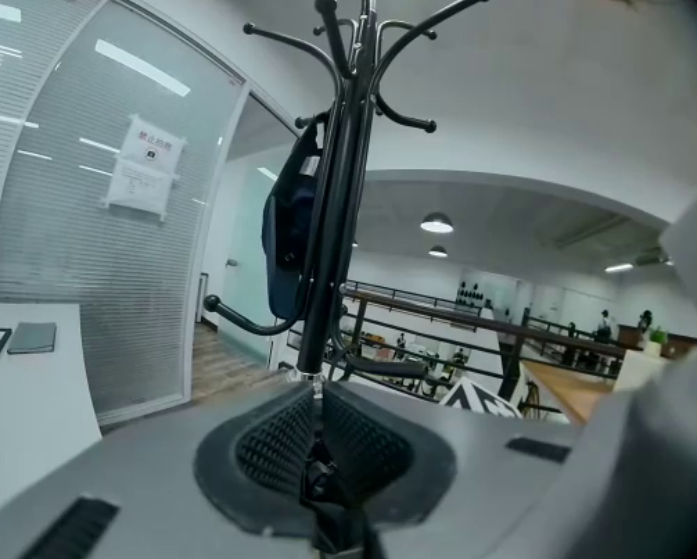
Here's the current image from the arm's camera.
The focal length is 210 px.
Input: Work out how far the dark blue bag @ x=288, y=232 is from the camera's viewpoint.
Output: 0.9 feet
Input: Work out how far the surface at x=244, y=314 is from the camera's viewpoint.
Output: 6.8 feet
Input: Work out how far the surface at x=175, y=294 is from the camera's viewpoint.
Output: 3.2 feet
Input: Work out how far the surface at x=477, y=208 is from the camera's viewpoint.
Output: 9.3 feet
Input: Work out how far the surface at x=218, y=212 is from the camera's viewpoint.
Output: 7.7 feet
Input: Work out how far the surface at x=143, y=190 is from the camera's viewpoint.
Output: 2.3 feet
